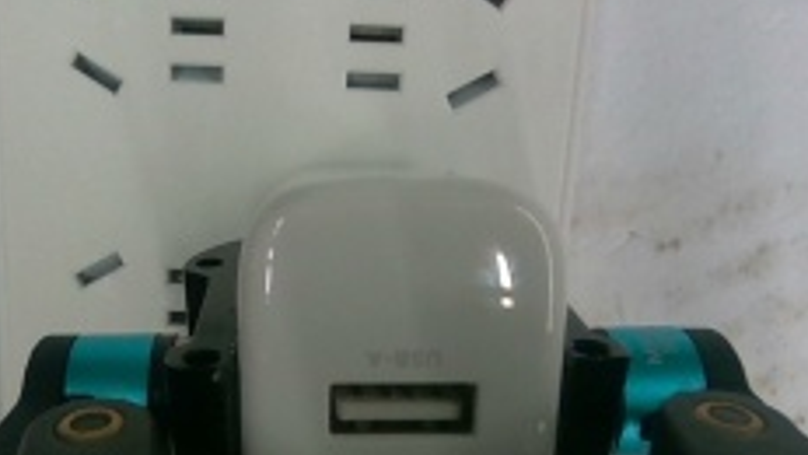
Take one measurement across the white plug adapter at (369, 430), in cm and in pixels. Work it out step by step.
Actual size ≈ 2.8 cm
Edges: (243, 430), (554, 430)
Size in pixels = 554 - 243 = 311 px
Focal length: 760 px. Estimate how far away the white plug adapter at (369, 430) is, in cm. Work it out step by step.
Depth = focal length · actual size / size in pixels = 760 · 2.8 / 311 = 6.8 cm
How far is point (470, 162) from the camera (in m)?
0.110
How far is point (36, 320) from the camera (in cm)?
11.7
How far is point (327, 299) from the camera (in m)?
0.066
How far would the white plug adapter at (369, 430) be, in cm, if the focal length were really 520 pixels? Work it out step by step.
Depth = focal length · actual size / size in pixels = 520 · 2.8 / 311 = 4.7 cm
